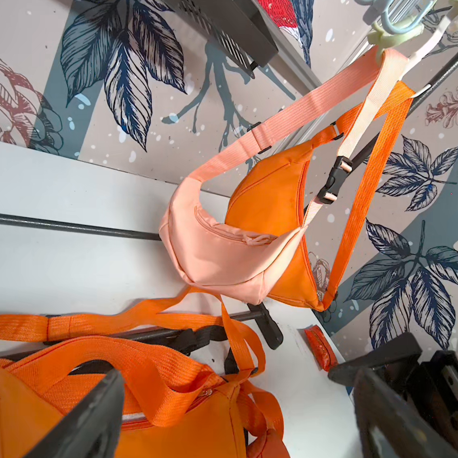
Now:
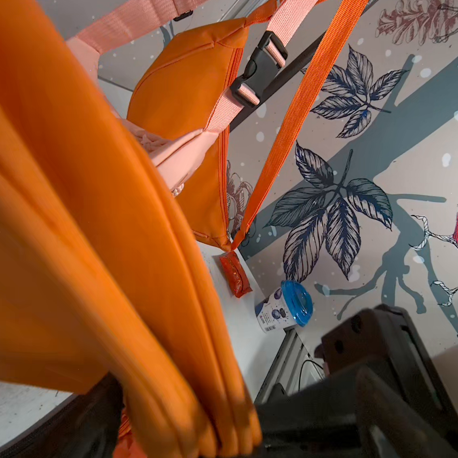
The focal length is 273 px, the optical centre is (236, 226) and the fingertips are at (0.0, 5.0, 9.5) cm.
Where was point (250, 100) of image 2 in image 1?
[330, 199]
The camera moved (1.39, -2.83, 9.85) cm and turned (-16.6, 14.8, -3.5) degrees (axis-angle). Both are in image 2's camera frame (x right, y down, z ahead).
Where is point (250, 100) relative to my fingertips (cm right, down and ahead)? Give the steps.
In image 1: (330, 199)
Lens distortion: small, but non-square pixels can throw off triangulation
Depth by eye ≈ 28.8 cm
Right of the camera ≈ 1.4 cm
Down from the camera ≈ -12.4 cm
Offset = (right, down, depth) - fingertips = (1.4, -12.4, 28.8) - (0.0, 5.0, 9.5) = (1.4, -17.4, 19.3) cm
Between the fingers? no
